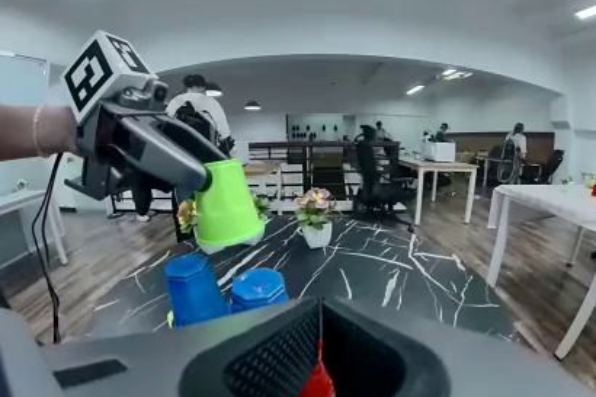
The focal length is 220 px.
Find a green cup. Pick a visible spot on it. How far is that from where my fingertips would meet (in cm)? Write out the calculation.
Where the fingertips would meet: pixel (311, 292), depth ≈ 10.7 cm
Green cup: pixel (230, 221), depth ≈ 19.7 cm
Ahead = object depth − fingertip depth = 19.7 − 10.7 = 9.0 cm
Right of the fingertips ≈ -8.3 cm
Down from the fingertips ≈ -2.2 cm
Straight-line distance = √(ahead² + right² + down²) = √(9.0² + (-8.3)² + (-2.2)²) = 12.4 cm
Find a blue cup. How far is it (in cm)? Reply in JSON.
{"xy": [256, 288], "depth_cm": 17.3}
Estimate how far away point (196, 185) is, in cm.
18.0
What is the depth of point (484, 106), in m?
4.288
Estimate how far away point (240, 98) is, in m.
4.554
